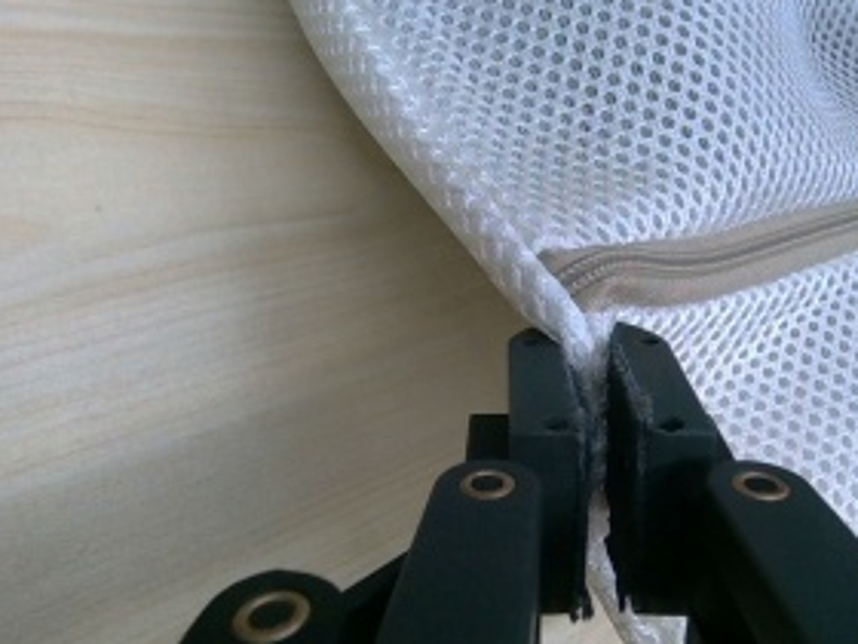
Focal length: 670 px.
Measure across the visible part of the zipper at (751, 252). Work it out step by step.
Actual size ≈ 1.5 cm
Edges: (747, 224), (756, 284)
Size in pixels = √((756 - 747)² + (284 - 224)²) = 61 px
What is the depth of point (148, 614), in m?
0.119
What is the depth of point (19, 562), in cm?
11.3
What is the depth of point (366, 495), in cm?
15.0
